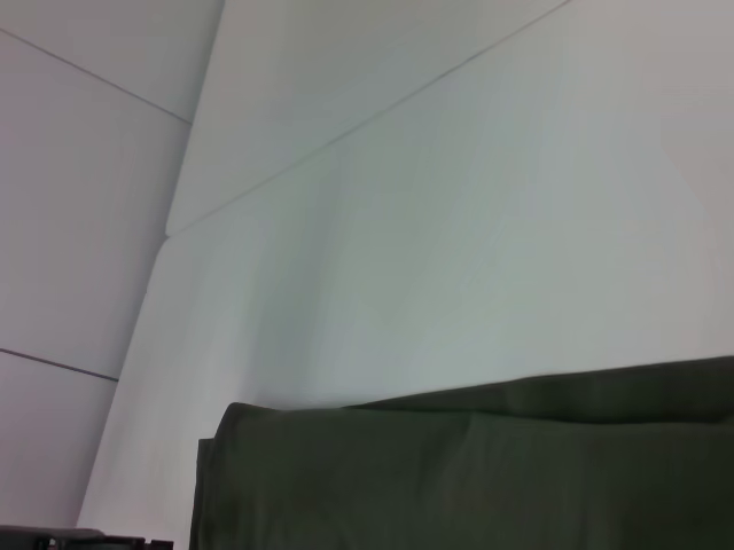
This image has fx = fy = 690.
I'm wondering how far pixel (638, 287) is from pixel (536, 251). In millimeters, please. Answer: 70 mm.
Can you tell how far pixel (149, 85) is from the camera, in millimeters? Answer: 1047 mm.
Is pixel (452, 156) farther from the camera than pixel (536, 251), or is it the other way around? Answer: Pixel (452, 156).
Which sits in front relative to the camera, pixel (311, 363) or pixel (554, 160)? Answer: Pixel (554, 160).
